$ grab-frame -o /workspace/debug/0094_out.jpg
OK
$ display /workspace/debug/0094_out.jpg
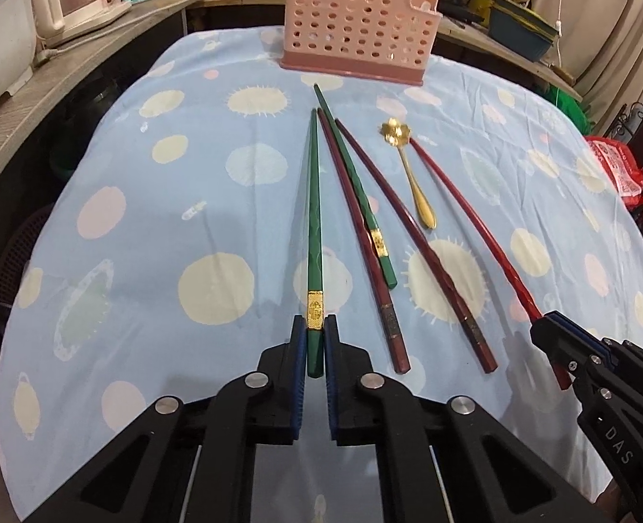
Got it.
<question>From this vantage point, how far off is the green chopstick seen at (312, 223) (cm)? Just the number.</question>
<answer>17</answer>
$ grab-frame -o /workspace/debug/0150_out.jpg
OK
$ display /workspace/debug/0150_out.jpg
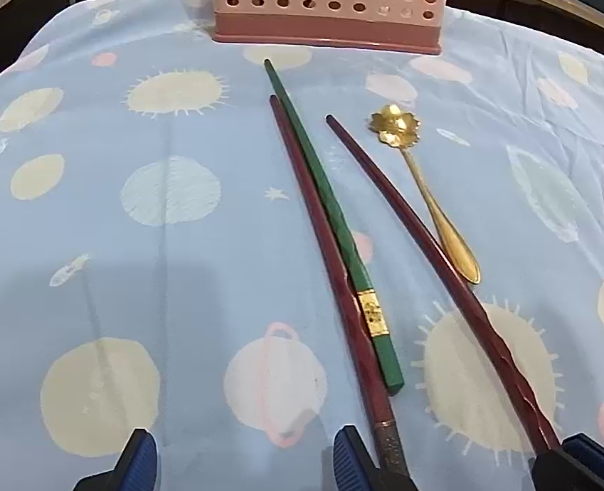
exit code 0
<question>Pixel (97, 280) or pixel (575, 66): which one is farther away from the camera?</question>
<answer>pixel (575, 66)</answer>
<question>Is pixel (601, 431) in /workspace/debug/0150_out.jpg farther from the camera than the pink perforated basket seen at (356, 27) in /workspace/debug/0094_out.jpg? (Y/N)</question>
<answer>N</answer>
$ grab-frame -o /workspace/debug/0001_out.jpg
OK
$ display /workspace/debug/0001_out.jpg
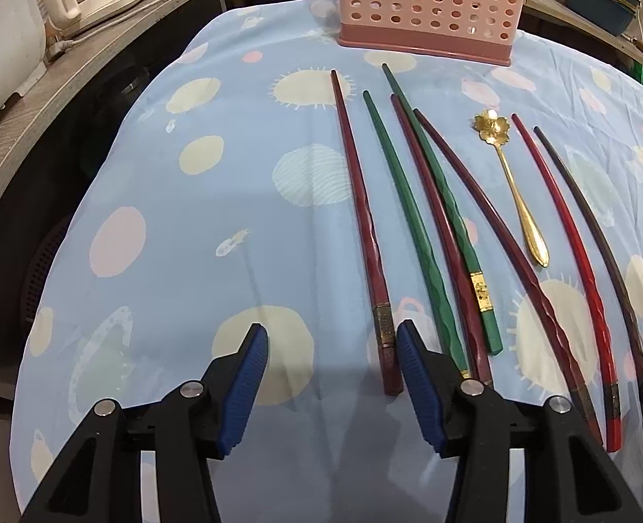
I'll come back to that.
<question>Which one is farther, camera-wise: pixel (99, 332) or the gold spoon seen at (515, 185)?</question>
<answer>gold spoon seen at (515, 185)</answer>
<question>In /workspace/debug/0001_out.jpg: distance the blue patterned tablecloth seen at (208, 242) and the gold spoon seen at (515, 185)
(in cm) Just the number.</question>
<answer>18</answer>
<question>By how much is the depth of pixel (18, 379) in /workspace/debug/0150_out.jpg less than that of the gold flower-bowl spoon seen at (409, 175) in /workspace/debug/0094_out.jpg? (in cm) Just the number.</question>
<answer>9</answer>
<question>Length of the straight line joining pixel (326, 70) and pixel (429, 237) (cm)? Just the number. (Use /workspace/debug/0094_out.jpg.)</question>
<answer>24</answer>
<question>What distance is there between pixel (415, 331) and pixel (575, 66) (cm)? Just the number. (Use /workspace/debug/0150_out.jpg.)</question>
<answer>37</answer>
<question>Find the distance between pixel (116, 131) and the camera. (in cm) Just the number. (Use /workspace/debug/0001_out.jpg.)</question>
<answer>42</answer>
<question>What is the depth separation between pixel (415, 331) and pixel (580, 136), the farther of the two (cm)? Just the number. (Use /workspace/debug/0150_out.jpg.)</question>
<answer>11</answer>
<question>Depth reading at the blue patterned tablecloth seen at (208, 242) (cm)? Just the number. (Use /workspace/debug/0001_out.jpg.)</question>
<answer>16</answer>
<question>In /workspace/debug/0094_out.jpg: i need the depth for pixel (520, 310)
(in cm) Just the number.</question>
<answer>17</answer>
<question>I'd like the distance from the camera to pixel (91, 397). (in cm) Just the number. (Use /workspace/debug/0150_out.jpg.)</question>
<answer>13</answer>
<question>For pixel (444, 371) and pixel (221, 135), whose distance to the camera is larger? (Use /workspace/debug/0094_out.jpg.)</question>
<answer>pixel (221, 135)</answer>
